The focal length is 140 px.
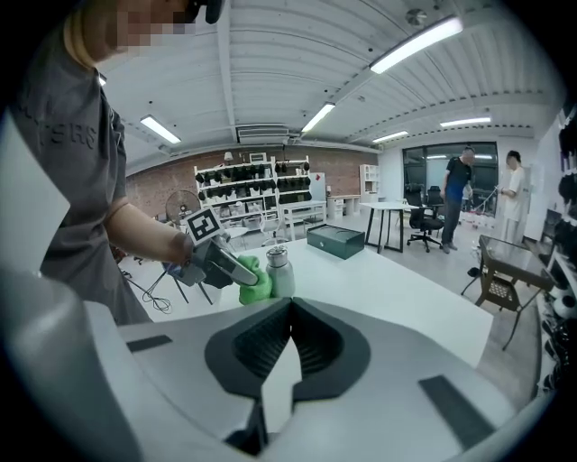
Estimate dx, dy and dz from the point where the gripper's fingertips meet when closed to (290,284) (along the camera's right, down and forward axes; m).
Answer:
(0.004, 0.085, 0.236)

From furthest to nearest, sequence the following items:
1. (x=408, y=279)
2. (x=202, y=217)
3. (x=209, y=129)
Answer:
1. (x=209, y=129)
2. (x=408, y=279)
3. (x=202, y=217)

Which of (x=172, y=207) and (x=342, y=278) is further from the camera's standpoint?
(x=172, y=207)

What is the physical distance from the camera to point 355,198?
466.2 centimetres

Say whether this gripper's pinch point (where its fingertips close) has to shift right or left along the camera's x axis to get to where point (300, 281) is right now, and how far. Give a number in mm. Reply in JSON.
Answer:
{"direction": "right", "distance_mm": 35}

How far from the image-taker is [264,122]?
2876 millimetres

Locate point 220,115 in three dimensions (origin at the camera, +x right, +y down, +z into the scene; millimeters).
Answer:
(-1532, -2493, 2195)

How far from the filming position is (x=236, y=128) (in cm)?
271.5

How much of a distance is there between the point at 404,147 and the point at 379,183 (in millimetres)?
1768

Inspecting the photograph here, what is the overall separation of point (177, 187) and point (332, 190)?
5.023m

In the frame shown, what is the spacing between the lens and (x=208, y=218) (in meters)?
0.243

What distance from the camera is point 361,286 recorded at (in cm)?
36.0

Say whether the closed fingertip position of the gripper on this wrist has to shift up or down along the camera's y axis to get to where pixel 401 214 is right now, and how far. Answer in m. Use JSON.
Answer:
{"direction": "up", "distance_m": 0.318}

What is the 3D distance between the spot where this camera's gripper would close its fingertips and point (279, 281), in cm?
24.0

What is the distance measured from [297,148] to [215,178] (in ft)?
8.720

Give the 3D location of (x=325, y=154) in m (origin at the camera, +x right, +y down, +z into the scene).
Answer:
(1.177, -2.676, 4.270)

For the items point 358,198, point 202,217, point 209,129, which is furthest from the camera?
point 358,198

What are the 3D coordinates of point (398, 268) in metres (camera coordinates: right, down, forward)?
(0.376, 0.128, 0.398)

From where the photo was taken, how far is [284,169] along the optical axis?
3.453 metres

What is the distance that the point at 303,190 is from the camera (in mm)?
3812

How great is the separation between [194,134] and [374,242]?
15.964 feet

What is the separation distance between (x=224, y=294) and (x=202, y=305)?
4.529 feet

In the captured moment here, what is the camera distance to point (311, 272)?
46.4 centimetres

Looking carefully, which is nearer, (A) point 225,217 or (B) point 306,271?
(B) point 306,271

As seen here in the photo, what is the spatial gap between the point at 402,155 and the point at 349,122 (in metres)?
2.873

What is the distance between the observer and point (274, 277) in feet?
1.092

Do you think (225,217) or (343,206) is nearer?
(225,217)
